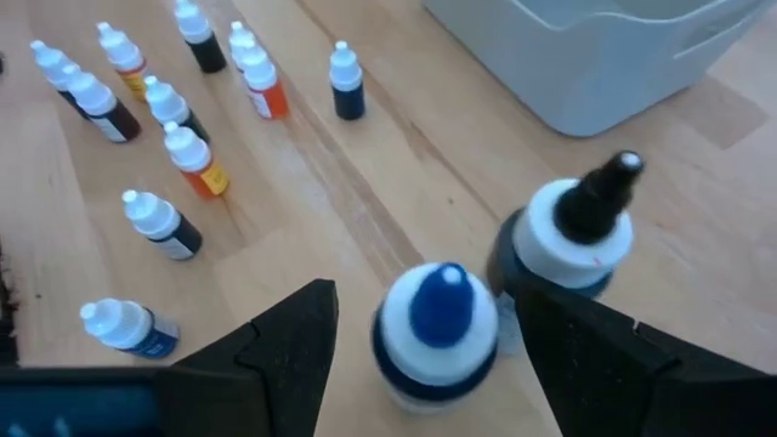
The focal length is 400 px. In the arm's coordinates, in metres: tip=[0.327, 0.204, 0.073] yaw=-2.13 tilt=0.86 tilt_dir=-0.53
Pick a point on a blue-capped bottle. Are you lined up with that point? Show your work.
Blue-capped bottle: at (435, 325)
Going straight down, the gripper lands at: (428, 287)
Gap right in the picture: about -0.001 m
Gap up in the picture: about -0.016 m
Picture right, in the arm's axes = (cos(yaw), sin(yaw)) = (cos(-2.13), sin(-2.13)) = (-0.531, -0.848)
Picture up, in the arm's axes = (-sin(yaw), cos(yaw)) = (0.848, -0.531)
Move = gap right * picture right + gap up * picture up = -0.001 * (-0.531, -0.848) + (-0.016) * (0.848, -0.531) = (-0.013, 0.009) m
Goal = tip + move = (0.327, 0.204) + (-0.013, 0.009) = (0.314, 0.213) m
Length of the move = sqrt((-0.013)^2 + 0.009^2) = 0.016 m
Lined up (within 0.02 m)? 0.016 < 0.02, so yes
